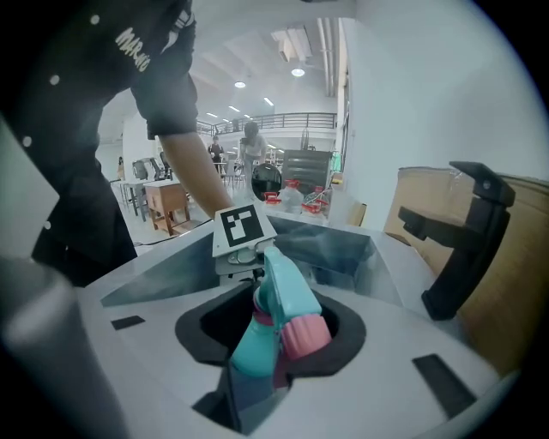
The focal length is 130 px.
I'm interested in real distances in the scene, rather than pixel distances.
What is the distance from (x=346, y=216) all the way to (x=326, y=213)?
10.02 inches

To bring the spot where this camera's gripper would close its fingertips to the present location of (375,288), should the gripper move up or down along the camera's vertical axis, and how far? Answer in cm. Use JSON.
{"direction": "down", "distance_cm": 8.1}

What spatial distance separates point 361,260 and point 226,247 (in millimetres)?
329

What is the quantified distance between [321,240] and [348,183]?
165.0 cm

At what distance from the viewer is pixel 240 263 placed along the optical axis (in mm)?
178

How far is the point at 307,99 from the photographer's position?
14.228 feet

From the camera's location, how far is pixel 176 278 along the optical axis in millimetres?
188

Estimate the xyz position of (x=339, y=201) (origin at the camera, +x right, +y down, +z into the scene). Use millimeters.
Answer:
(603, -145, 1089)

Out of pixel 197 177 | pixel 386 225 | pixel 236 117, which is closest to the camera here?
pixel 197 177

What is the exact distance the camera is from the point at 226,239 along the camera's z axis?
168 mm

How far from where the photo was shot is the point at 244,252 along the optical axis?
17.9 centimetres

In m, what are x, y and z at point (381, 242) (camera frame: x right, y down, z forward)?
(0.256, 0.060, 0.249)

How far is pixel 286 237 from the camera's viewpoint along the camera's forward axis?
0.37 meters

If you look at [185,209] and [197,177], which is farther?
[185,209]

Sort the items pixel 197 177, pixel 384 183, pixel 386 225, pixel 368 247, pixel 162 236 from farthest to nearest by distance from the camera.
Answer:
pixel 162 236, pixel 384 183, pixel 386 225, pixel 368 247, pixel 197 177

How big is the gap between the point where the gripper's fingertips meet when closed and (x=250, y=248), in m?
0.08

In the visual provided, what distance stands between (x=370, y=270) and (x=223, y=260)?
293 millimetres

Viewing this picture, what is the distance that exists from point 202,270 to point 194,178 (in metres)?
0.19

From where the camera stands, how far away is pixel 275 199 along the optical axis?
1.00 m

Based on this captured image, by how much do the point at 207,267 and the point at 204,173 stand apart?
0.20 metres

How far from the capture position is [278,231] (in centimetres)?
37.6

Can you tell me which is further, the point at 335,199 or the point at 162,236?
the point at 162,236

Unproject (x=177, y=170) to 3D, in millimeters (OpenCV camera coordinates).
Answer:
(-195, -96, 220)

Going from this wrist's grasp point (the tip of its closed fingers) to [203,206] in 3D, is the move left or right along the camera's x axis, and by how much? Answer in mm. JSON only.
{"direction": "left", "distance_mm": 141}

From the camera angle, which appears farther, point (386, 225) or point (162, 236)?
point (162, 236)

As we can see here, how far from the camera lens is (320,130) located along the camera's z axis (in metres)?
4.80

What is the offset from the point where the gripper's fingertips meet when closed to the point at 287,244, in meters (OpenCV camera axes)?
(0.051, 0.029, 0.268)
